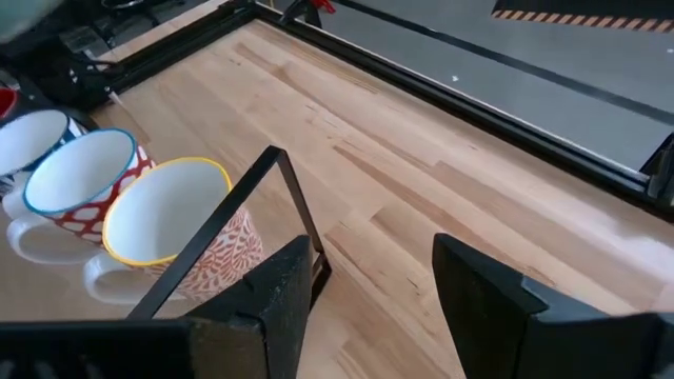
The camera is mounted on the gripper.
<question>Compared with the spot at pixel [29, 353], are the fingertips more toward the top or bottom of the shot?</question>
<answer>The fingertips are closer to the top edge than the spot at pixel [29, 353].</answer>
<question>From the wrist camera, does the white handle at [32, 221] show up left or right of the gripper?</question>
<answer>That's left.</answer>
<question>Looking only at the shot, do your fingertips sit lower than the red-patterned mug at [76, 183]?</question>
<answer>Yes.</answer>
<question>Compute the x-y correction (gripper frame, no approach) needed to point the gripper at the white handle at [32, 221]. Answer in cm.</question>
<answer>Shift 23.8 centimeters left and 5.2 centimeters down.</answer>
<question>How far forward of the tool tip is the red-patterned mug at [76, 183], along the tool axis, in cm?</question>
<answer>The red-patterned mug at [76, 183] is 14.8 centimeters ahead.</answer>
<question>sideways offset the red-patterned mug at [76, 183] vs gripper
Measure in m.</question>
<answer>Around 0.214 meters left.</answer>
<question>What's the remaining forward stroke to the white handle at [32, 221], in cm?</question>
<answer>12.8 centimeters or so.</answer>
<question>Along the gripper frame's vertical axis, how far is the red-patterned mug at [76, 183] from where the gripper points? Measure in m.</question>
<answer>You'd move 0.030 meters down.</answer>
